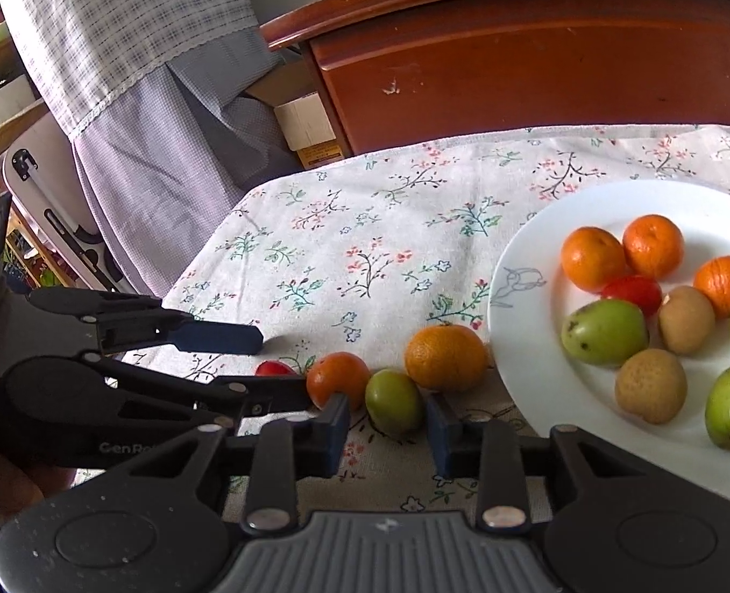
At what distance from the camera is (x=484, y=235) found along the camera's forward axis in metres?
0.244

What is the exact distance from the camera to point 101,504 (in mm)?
51

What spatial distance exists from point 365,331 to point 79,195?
2.324 feet

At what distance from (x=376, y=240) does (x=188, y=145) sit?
35.8cm

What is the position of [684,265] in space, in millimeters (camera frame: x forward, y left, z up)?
(162, -168, 18)

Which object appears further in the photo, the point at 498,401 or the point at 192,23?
the point at 192,23

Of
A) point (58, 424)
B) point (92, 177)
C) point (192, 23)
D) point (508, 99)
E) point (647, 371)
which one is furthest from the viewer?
point (92, 177)

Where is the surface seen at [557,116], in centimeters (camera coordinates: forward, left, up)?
(28.3, -15.8, 15.2)

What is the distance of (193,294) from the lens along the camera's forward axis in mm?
319

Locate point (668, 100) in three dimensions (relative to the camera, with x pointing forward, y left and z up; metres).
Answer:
(0.226, -0.244, 0.163)

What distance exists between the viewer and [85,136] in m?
0.468

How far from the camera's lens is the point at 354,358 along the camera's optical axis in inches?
7.09

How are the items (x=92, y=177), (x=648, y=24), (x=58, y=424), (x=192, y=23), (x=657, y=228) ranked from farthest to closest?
(x=92, y=177), (x=192, y=23), (x=648, y=24), (x=657, y=228), (x=58, y=424)

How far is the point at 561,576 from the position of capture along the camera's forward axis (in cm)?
3.9

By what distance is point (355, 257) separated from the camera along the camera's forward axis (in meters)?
0.277

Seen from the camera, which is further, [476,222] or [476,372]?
[476,222]

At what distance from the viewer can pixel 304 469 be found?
0.313 feet

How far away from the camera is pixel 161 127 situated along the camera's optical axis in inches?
18.40

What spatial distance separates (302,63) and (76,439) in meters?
0.734

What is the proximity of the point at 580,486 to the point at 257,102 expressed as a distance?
1.909 ft

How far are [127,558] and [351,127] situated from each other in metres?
0.373

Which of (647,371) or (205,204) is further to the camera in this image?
(205,204)
